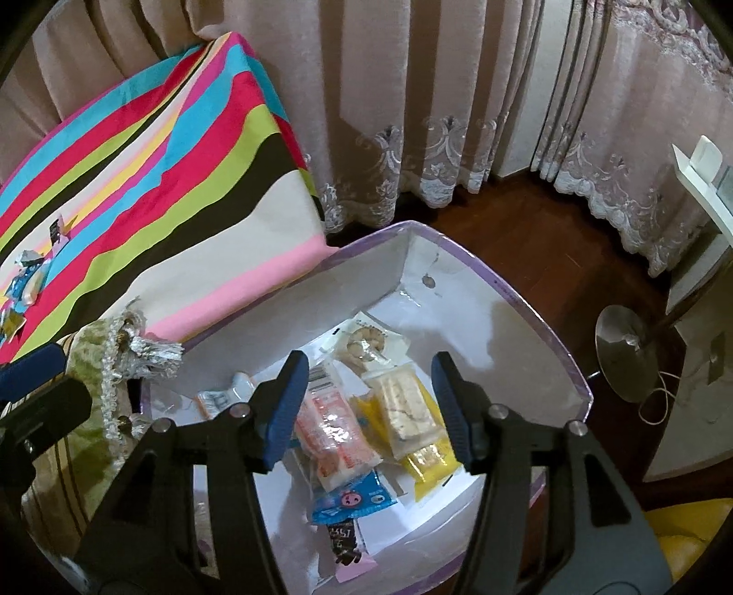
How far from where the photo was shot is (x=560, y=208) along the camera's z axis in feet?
3.979

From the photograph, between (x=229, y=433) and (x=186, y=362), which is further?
(x=186, y=362)

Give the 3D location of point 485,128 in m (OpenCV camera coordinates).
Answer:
(0.398, -0.548, 0.817)

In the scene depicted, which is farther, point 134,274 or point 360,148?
point 360,148

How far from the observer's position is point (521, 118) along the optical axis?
0.927 meters

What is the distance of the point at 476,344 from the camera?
27.7 cm

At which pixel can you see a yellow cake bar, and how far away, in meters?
(432, 462), 0.203 meters

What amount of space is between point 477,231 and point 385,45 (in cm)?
80.2

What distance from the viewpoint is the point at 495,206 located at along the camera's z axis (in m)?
1.175

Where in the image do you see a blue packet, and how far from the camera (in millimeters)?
(353, 499), 196 millimeters

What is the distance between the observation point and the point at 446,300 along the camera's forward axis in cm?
29.6

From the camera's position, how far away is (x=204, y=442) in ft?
0.200

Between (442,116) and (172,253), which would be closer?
(172,253)

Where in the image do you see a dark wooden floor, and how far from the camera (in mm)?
(527, 238), 1078 mm

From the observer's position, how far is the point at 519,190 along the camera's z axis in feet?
4.146

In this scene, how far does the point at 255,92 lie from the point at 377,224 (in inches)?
28.21

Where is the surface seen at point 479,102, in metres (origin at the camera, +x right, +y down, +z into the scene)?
(0.348, -0.587, 0.717)

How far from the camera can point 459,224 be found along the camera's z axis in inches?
42.93

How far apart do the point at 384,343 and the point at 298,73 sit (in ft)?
1.841

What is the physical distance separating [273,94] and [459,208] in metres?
0.982
